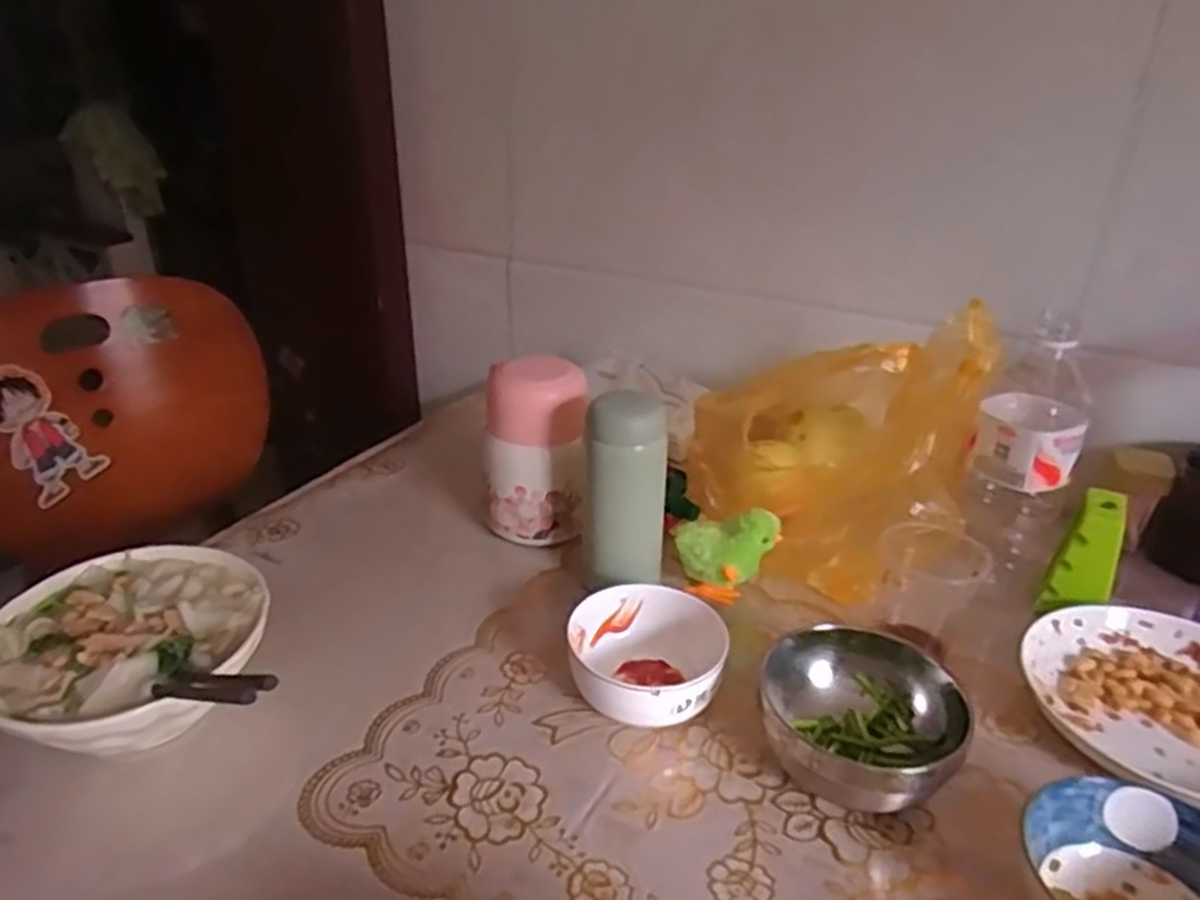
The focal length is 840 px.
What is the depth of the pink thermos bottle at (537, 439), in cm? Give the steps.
Edge pixels: (539, 355), (532, 546)
Real span ≈ 16.6 cm
Span in pixels = √((539 - 532)² + (546 - 355)²) = 191 px
Distance from the camera = focal length × real span / span in pixels = 840 × 16.6 / 191 = 73.0 cm
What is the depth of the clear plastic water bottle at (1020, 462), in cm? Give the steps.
Edge pixels: (1072, 316), (995, 579)
Real span ≈ 20.4 cm
Span in pixels = √((1072 - 995)² + (579 - 316)²) = 274 px
Distance from the camera = focal length × real span / span in pixels = 840 × 20.4 / 274 = 62.5 cm
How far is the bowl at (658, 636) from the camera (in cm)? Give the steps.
Edge pixels: (568, 651), (729, 651)
Real span ≈ 11.0 cm
Span in pixels = 729 - 568 = 161 px
Distance from the camera = focal length × real span / span in pixels = 840 × 11.0 / 161 = 57.4 cm
